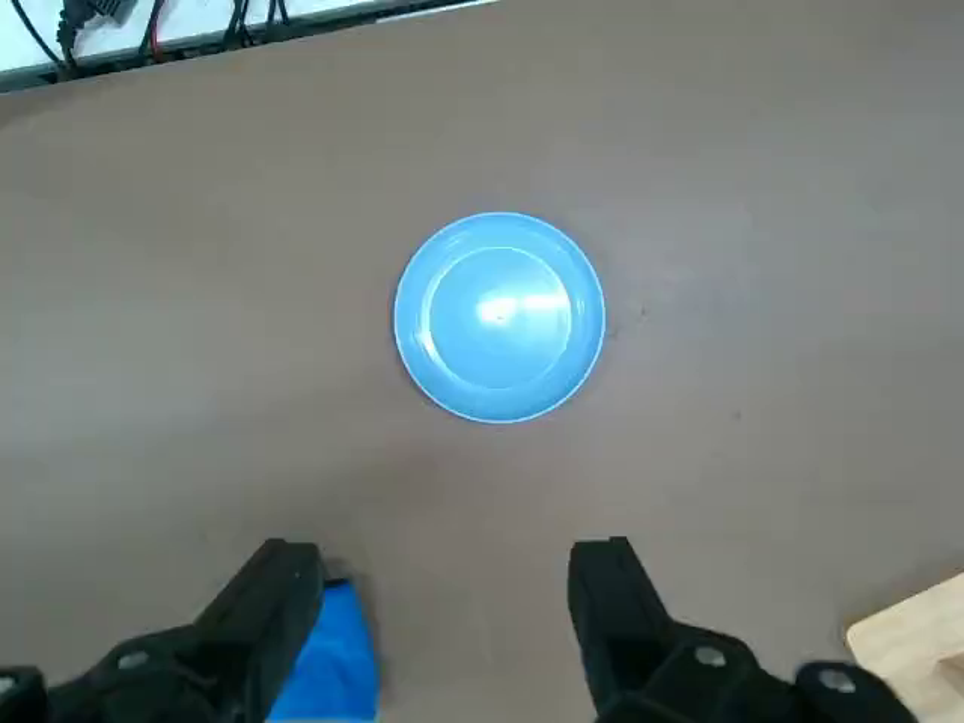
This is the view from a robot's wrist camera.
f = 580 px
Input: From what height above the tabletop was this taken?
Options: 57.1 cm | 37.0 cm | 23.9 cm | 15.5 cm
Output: 57.1 cm
